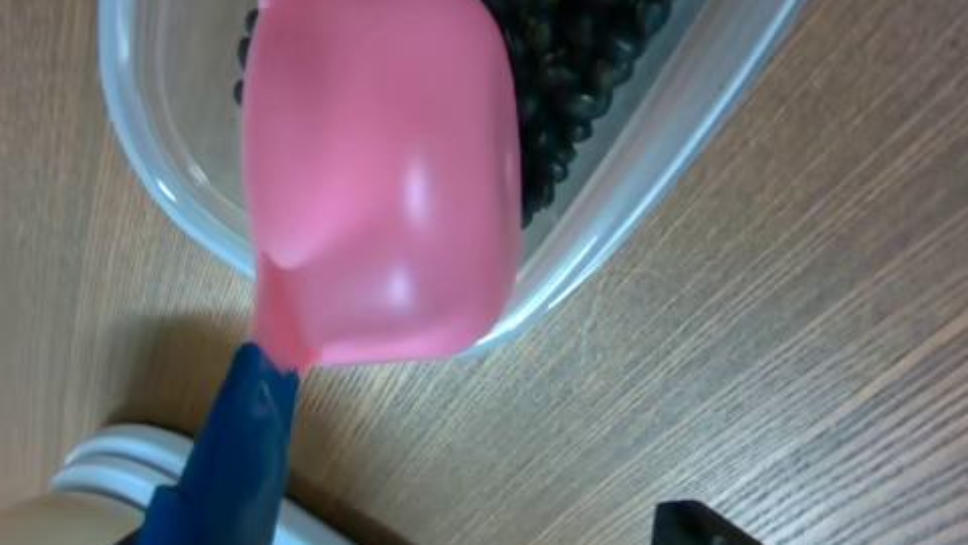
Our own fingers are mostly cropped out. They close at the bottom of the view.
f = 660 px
Along the approach axis only, how far from the fingertips to the scoop at (378, 122) (millimetres)? Number only. 28
Where's the scoop at (378, 122) relative to the claw, left or right? left
The scoop at (378, 122) relative to the end effector axis, up/down, as seen from the wrist camera (millimetres)? Number only. Positive means up. +53
